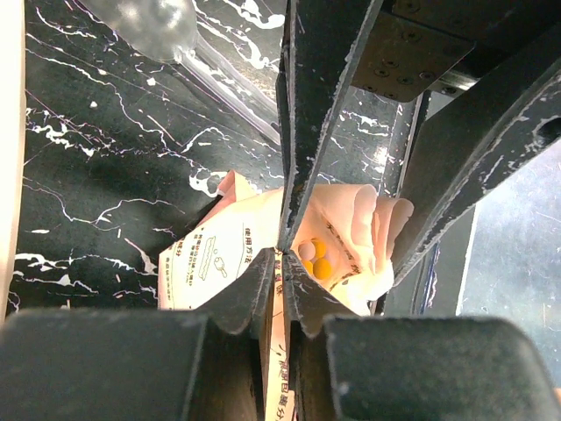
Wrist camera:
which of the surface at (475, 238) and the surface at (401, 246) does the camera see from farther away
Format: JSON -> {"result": "surface at (475, 238)"}
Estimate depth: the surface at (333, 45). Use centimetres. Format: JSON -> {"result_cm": 8.7}
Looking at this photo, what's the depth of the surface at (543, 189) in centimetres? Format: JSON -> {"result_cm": 53.3}
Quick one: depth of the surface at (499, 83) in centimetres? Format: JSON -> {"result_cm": 10.1}
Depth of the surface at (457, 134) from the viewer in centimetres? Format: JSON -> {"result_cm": 11.6}
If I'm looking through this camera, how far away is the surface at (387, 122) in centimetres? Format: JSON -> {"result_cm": 39.6}
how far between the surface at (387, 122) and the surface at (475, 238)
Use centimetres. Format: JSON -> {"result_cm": 20.6}
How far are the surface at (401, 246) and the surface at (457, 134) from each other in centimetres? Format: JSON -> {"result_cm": 4.5}
